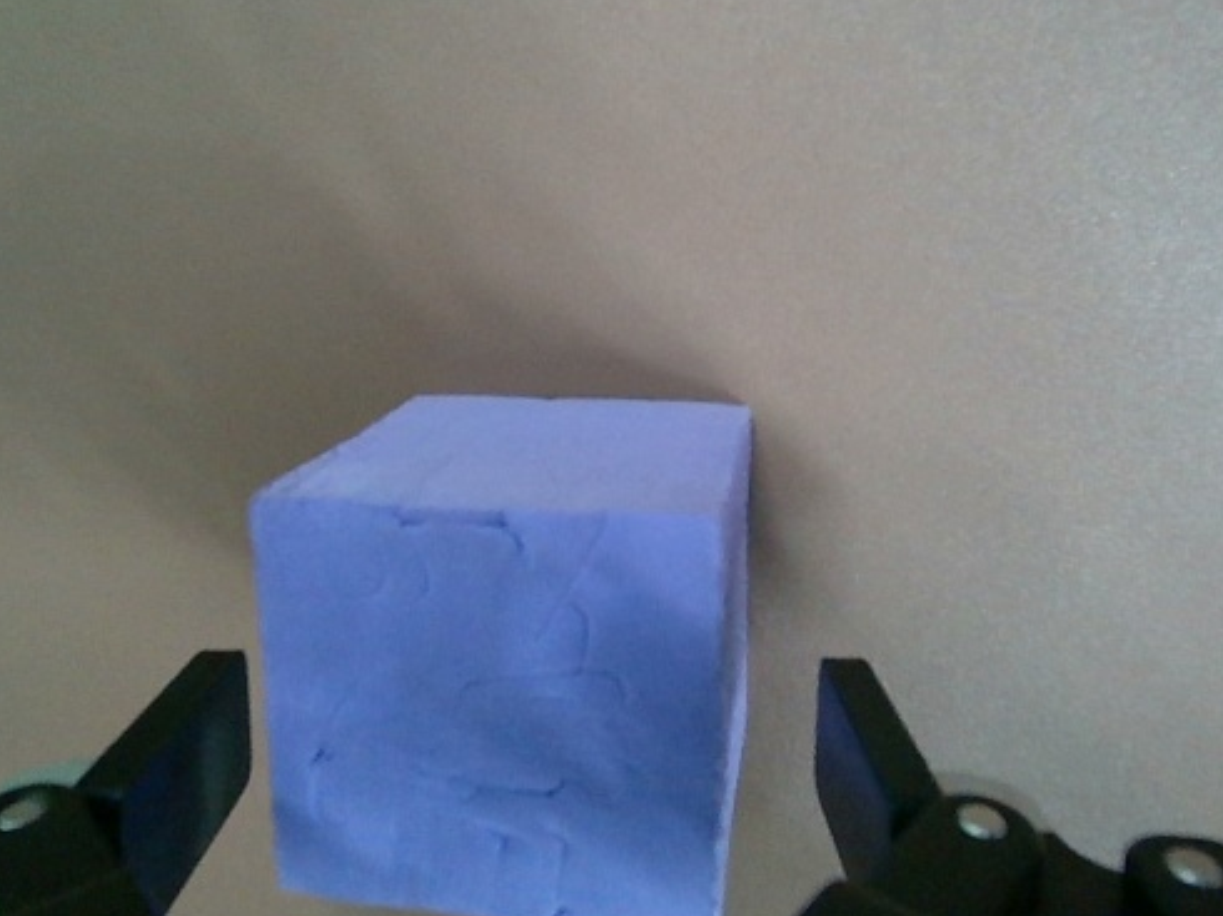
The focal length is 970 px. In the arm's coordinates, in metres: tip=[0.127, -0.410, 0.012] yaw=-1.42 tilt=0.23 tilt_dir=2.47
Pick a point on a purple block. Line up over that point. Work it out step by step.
Purple block: at (505, 652)
Spot straight below the gripper: (536, 705)
Error right in the picture: about 0.006 m (as if seen from straight overhead; perspective puts the point's pixel left of the landing spot)
Error up in the picture: about 0.034 m
Picture right, in the arm's axes = (cos(yaw), sin(yaw)) = (cos(-1.42), sin(-1.42)) = (0.150, -0.989)
Picture up, in the arm's axes = (-sin(yaw), cos(yaw)) = (0.989, 0.150)
Move = error right * picture right + error up * picture up = 0.006 * (0.150, -0.989) + 0.034 * (0.989, 0.150) = (0.035, -0.001) m
Target = tip + move = (0.127, -0.410) + (0.035, -0.001) = (0.162, -0.411) m
Length of the move = sqrt(0.035^2 + (-0.001)^2) = 0.035 m
Already lined up (within 0.02 m)? 0.035 >= 0.02, so no
